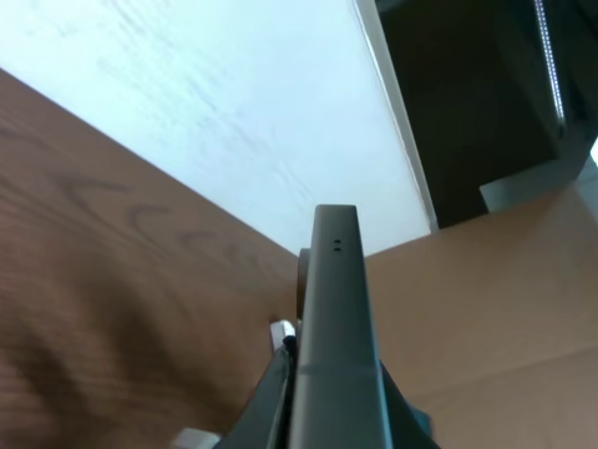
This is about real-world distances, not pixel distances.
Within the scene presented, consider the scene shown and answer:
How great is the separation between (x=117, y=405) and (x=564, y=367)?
968mm

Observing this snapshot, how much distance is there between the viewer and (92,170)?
0.515m

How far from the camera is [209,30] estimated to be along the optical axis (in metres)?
0.454

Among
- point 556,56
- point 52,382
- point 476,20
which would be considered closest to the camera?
point 52,382

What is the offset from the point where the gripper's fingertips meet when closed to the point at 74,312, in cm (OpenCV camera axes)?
(-22.9, 5.3, 32.6)

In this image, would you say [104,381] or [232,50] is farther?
[232,50]

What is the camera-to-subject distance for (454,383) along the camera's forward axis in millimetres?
1012

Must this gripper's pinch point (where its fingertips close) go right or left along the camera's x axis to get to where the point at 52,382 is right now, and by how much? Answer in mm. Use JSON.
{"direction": "left", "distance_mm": 224}

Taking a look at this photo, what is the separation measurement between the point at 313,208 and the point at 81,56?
0.533m

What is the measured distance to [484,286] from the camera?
1.052m

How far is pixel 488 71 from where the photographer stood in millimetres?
624

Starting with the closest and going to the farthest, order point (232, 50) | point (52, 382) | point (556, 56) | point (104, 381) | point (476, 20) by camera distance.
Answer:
1. point (52, 382)
2. point (104, 381)
3. point (232, 50)
4. point (476, 20)
5. point (556, 56)

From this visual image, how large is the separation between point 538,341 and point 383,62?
2.667ft

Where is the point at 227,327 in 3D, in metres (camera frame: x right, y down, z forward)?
(-0.114, 0.167, 0.670)

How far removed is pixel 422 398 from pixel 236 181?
75.4cm

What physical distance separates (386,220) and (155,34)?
0.728m

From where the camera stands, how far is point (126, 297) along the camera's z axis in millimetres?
491

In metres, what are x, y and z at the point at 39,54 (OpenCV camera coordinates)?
(-0.266, -0.175, 0.441)

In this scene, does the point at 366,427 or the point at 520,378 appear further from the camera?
the point at 520,378

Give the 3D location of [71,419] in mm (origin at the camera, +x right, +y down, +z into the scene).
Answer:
(-201, 174, 378)

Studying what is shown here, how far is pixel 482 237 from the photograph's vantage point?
1.096m

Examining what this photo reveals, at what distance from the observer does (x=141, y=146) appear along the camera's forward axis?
23.62 inches

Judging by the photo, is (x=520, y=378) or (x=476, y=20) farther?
(x=520, y=378)

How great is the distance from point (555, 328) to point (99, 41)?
1.082m

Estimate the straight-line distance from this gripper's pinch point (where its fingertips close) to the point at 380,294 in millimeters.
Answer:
1117

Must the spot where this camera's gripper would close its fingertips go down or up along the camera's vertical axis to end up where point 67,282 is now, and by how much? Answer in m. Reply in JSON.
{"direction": "down", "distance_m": 0.024}

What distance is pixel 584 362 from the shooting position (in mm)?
896
